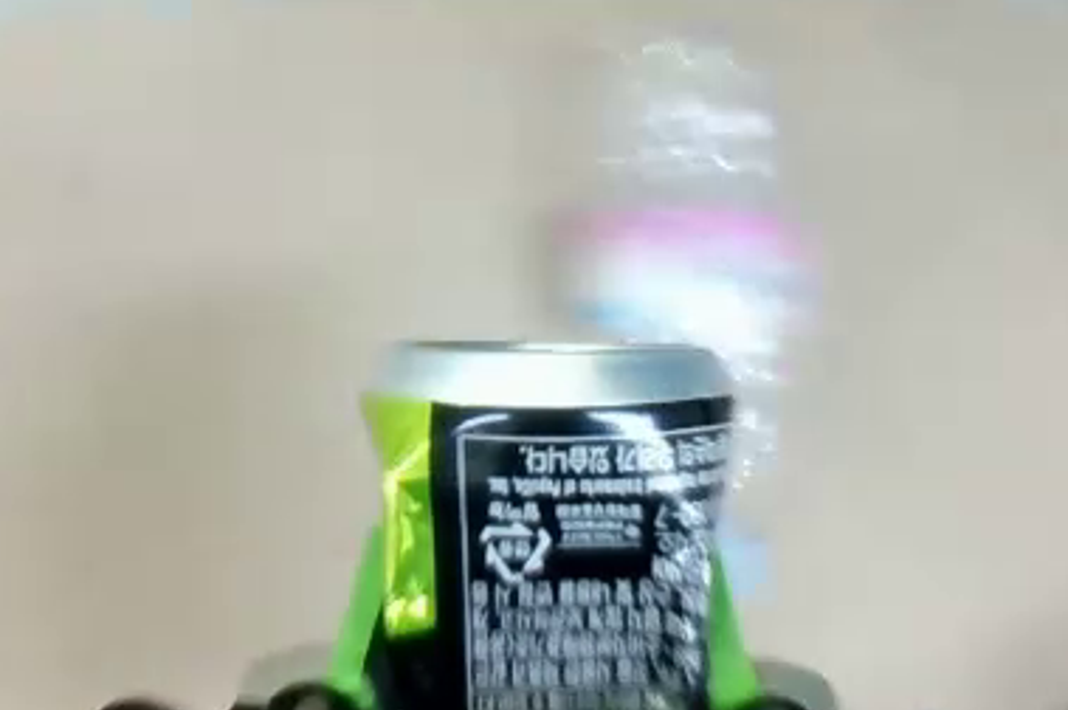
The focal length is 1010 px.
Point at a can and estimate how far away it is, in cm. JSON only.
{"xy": [553, 474], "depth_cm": 12.0}
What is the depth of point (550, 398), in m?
0.120
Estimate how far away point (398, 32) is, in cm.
29.9
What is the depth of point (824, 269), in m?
0.333
